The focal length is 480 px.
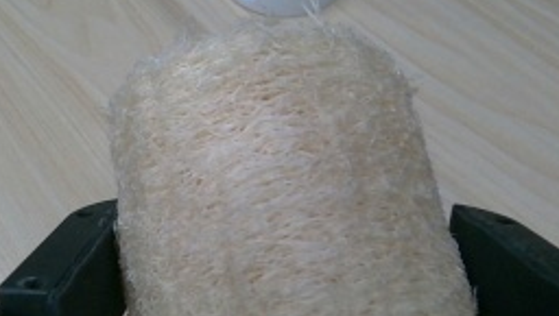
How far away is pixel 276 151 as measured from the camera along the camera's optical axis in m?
0.073

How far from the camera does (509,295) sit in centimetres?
7.9

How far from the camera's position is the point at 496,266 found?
0.082 metres

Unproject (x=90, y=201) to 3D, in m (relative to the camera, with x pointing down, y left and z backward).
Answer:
(0.018, 0.077, -0.187)

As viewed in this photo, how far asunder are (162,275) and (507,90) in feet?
0.684

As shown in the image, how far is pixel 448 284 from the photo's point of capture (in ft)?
0.243

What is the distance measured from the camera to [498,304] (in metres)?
0.081

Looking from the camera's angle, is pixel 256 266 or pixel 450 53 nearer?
pixel 256 266

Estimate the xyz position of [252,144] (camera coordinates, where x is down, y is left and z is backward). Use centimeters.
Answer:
(-0.2, 0.4, -7.3)

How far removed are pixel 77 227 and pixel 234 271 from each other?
0.033 m

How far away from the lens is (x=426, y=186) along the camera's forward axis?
8.2 centimetres

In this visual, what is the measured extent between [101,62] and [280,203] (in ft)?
0.608

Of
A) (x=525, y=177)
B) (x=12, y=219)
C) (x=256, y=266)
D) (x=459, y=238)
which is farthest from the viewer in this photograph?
(x=525, y=177)

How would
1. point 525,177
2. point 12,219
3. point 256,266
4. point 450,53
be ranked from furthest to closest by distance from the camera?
point 450,53 > point 525,177 > point 12,219 > point 256,266

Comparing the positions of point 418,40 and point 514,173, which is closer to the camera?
point 514,173

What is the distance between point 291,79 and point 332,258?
0.029m

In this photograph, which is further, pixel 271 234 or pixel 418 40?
pixel 418 40

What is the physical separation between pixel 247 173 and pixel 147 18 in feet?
0.643

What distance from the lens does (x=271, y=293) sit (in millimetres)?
66

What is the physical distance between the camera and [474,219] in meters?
0.091

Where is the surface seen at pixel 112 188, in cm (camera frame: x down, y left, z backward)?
(1.3, 6.9, -19.1)

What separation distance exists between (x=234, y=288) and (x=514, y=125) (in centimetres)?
19.3

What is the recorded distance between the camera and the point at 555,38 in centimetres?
25.2
